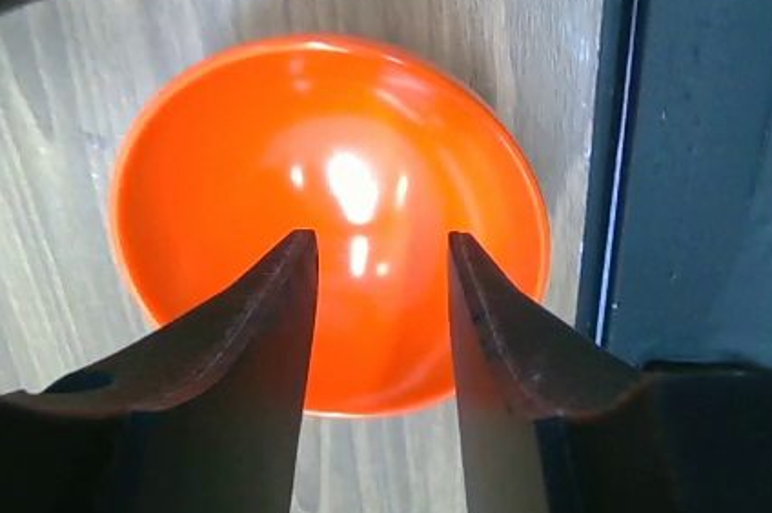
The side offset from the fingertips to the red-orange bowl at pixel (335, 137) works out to 0.015 m to the left.
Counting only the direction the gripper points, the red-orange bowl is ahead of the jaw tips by 0.056 m.
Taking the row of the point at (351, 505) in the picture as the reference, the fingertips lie above it.
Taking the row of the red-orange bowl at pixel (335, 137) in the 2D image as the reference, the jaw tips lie below it.
